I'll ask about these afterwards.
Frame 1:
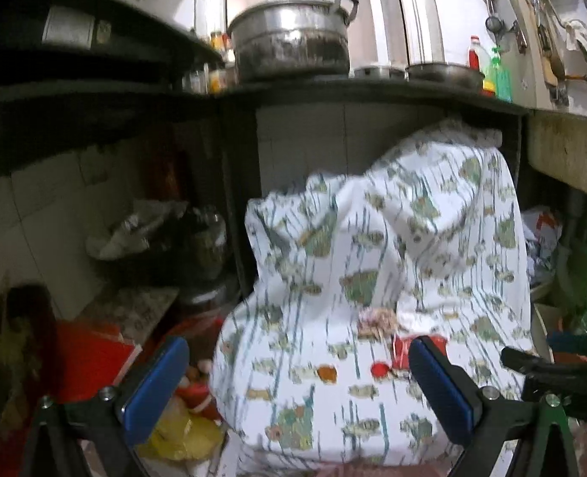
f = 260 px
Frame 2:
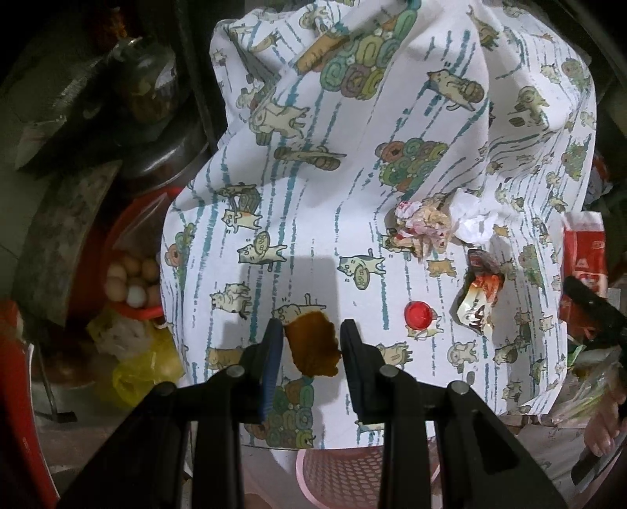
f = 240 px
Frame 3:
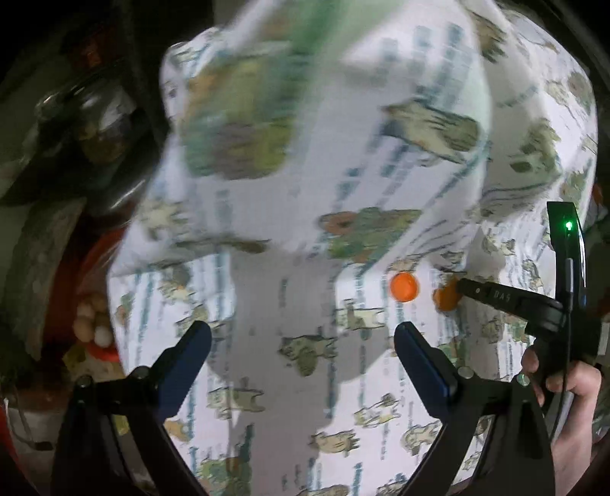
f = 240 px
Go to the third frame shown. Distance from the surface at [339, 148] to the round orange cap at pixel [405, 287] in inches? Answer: Measured point to point, the round orange cap at pixel [405, 287] and the surface at [339, 148] are 7.3 inches apart.
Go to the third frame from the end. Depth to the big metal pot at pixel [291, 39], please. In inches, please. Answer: The big metal pot at pixel [291, 39] is at a depth of 14.8 inches.
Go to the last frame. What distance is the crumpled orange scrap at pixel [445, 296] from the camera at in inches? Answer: Relative to the camera, the crumpled orange scrap at pixel [445, 296] sits at a depth of 9.1 inches.
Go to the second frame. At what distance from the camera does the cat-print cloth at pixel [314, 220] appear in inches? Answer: The distance from the camera to the cat-print cloth at pixel [314, 220] is 10.2 inches.
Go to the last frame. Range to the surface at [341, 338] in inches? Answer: In camera coordinates, the surface at [341, 338] has a depth of 8.2 inches.
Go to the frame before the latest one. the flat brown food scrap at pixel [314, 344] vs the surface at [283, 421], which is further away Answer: Seen from the camera, of the flat brown food scrap at pixel [314, 344] and the surface at [283, 421] the further one is the surface at [283, 421].
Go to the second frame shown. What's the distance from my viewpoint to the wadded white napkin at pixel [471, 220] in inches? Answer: The depth of the wadded white napkin at pixel [471, 220] is 9.5 inches.
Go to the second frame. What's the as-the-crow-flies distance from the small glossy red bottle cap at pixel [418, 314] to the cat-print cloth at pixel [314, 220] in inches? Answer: The small glossy red bottle cap at pixel [418, 314] and the cat-print cloth at pixel [314, 220] are 5.9 inches apart.
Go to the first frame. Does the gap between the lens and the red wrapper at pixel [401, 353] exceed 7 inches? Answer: Yes
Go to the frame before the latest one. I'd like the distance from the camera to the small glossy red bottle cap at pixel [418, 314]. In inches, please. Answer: The photo places the small glossy red bottle cap at pixel [418, 314] at a depth of 9.0 inches.
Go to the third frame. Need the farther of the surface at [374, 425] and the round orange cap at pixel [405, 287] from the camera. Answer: Of the surface at [374, 425] and the round orange cap at pixel [405, 287], the camera is farther from the round orange cap at pixel [405, 287].
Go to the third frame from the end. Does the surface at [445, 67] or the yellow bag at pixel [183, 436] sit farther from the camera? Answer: In terms of distance to the camera, between the surface at [445, 67] and the yellow bag at pixel [183, 436] the larger belongs to the surface at [445, 67].
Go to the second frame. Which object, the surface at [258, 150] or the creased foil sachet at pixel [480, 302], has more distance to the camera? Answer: Seen from the camera, of the surface at [258, 150] and the creased foil sachet at pixel [480, 302] the further one is the creased foil sachet at pixel [480, 302].
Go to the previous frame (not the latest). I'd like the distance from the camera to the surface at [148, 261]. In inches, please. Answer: The camera depth at the surface at [148, 261] is 15.0 inches.
